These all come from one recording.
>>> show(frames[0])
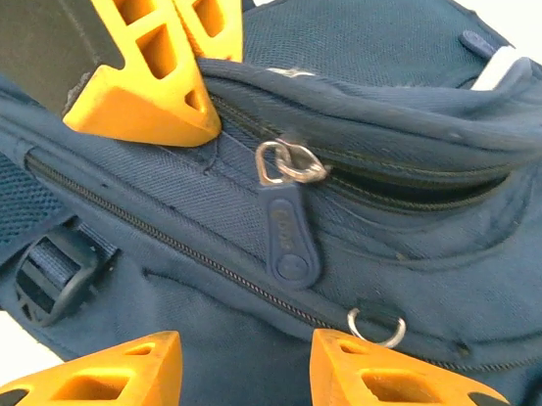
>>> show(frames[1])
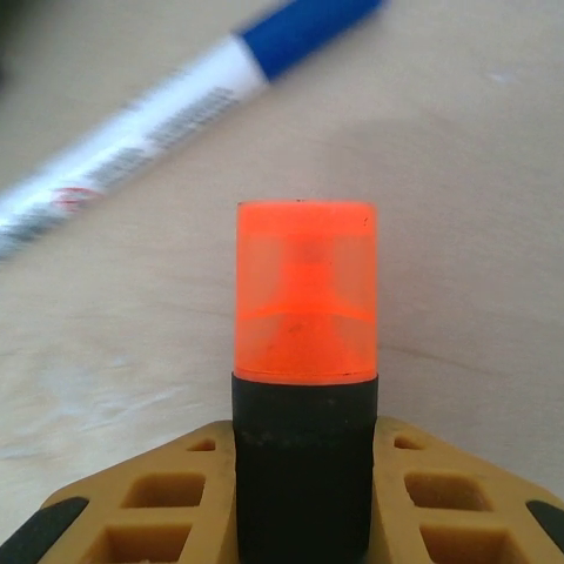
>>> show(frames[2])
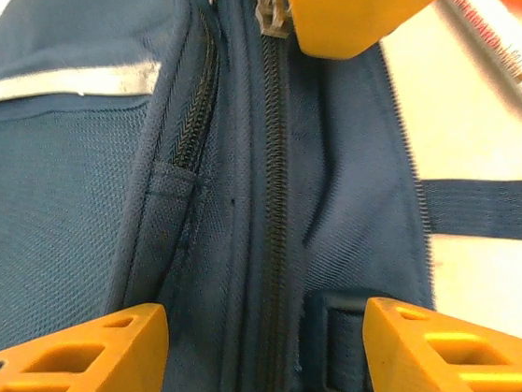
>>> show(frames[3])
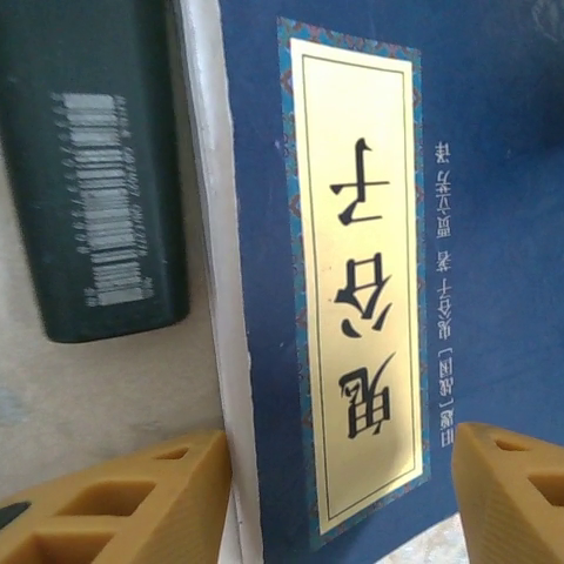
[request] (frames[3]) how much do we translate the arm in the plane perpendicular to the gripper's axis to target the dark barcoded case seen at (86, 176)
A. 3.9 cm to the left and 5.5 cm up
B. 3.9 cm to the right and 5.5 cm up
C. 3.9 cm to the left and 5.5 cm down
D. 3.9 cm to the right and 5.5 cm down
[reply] A. 3.9 cm to the left and 5.5 cm up
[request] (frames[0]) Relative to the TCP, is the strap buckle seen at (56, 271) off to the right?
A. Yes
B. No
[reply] B. No
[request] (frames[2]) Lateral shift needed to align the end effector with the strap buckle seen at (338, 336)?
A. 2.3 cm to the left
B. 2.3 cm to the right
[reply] B. 2.3 cm to the right
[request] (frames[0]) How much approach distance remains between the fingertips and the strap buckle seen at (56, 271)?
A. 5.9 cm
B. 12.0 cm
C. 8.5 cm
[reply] A. 5.9 cm
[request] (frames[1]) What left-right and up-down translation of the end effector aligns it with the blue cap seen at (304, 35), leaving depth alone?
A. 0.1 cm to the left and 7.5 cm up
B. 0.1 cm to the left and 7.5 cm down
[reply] A. 0.1 cm to the left and 7.5 cm up
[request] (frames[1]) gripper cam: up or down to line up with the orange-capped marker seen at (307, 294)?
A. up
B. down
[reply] A. up
